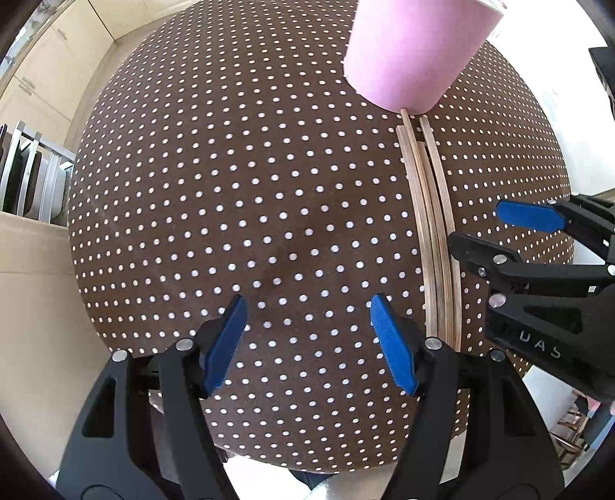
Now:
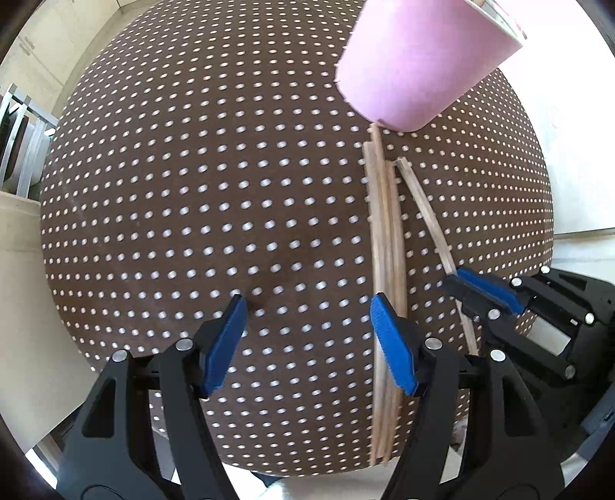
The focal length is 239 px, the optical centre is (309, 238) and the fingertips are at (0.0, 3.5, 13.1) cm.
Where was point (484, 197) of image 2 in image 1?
[500, 167]
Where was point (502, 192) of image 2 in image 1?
[516, 161]
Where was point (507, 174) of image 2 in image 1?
[518, 144]
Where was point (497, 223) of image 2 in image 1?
[516, 191]
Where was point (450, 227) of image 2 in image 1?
[472, 198]
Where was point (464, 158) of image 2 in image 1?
[475, 132]
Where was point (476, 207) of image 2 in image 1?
[494, 177]
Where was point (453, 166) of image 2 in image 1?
[466, 141]
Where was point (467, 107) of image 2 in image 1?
[469, 85]
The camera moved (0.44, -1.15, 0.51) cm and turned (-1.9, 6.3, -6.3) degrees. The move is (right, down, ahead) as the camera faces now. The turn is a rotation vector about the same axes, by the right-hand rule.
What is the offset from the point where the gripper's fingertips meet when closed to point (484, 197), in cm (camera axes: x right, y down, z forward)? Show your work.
Match in image 1: (500, 167)
Lens distortion: too large to triangulate
Depth ≈ 14.7 cm
Right of the camera ≈ 13.6 cm
Down from the camera ≈ -3.2 cm
From the fingertips = (right, down, depth) − fingertips = (13.6, -3.2, 14.7) − (0.0, 3.5, 13.1) = (13.6, -6.7, 1.6) cm
If I closed now, would that point be between the fingertips? no
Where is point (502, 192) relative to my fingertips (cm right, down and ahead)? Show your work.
Match in image 1: (516, 161)
Lens distortion: too large to triangulate
Depth ≈ 15.3 cm
Right of the camera ≈ 16.7 cm
Down from the camera ≈ -4.0 cm
From the fingertips = (right, down, depth) − fingertips = (16.7, -4.0, 15.3) − (0.0, 3.5, 13.1) = (16.7, -7.5, 2.2) cm
If I closed now, would that point be between the fingertips? no
